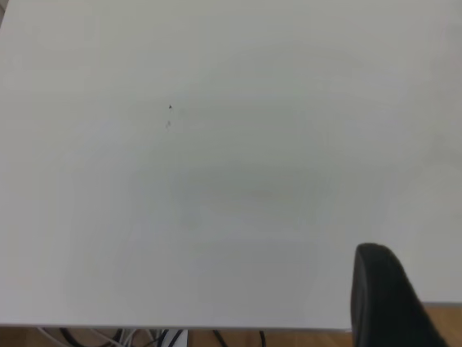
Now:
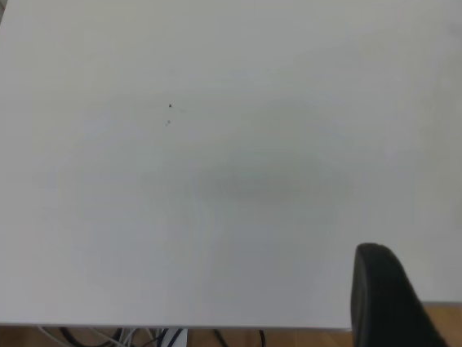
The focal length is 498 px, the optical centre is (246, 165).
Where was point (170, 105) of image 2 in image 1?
[170, 106]
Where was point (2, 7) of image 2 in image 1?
[3, 10]
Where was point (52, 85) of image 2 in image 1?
[52, 86]
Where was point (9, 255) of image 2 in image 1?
[8, 257]
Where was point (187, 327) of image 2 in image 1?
[186, 328]
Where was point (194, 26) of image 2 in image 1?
[193, 27]
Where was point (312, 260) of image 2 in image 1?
[311, 260]
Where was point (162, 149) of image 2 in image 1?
[162, 149]
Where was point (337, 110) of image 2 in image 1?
[336, 111]
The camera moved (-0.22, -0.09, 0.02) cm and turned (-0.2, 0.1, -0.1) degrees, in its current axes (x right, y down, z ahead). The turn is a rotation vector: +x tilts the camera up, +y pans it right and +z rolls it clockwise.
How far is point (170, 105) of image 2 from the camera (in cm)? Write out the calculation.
Match in image 1: (170, 106)
Lens distortion: small
Without the rotation = (170, 106) rotated by (0.2, -0.1, 0.1) degrees = (169, 104)
Shift in x = 169 − 170 = -1 px, too small to triangulate
Estimated depth ≈ 55.3 cm
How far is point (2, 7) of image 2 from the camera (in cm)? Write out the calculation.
Match in image 1: (3, 10)
Lens distortion: small
Without the rotation = (3, 10) rotated by (0.2, -0.1, 0.1) degrees = (2, 8)
Shift in y = 8 − 7 = 1 px, too small to triangulate
Estimated depth ≈ 70.4 cm
